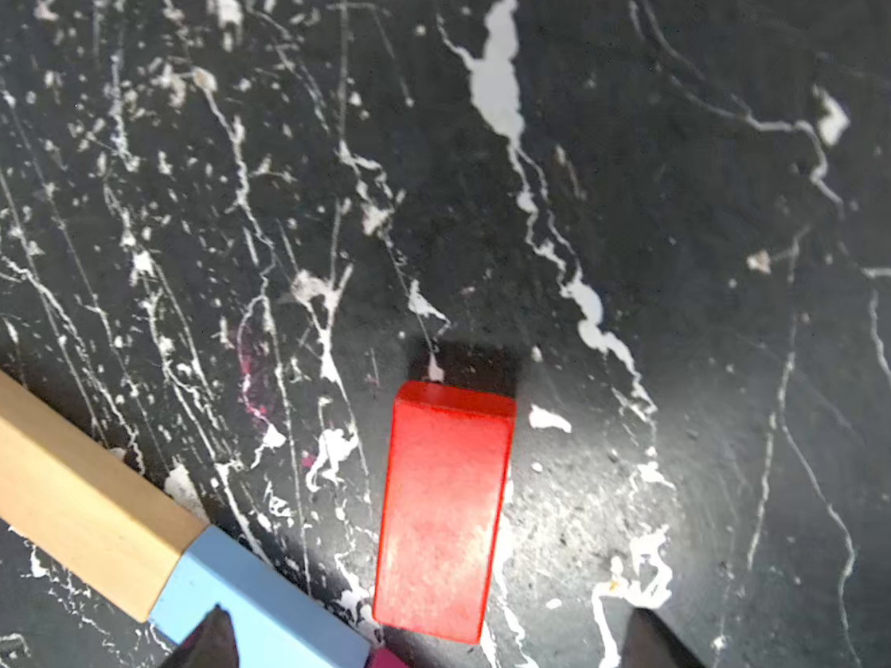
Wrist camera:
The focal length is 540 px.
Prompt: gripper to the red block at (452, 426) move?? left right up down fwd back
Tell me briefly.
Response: Looks like 4 millimetres to the right, 12 millimetres up and 42 millimetres forward.

